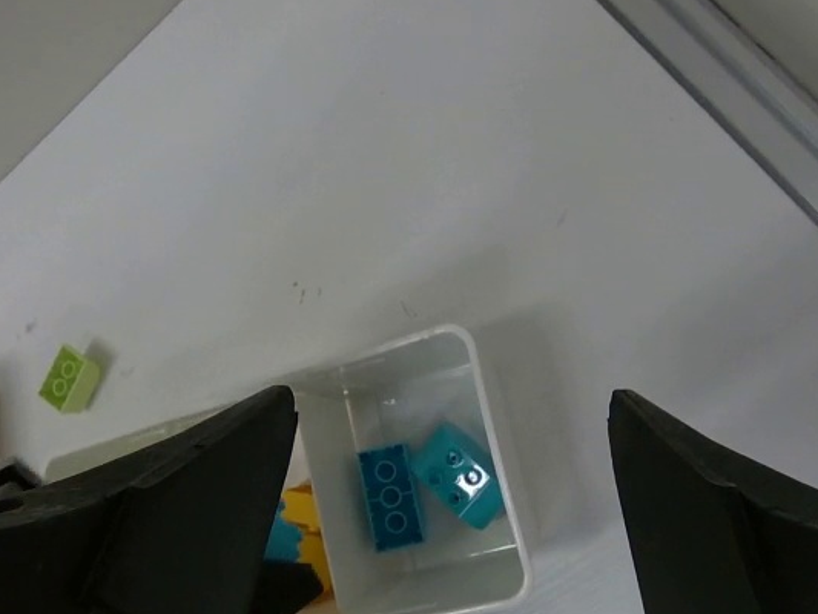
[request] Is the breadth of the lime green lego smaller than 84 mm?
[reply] yes
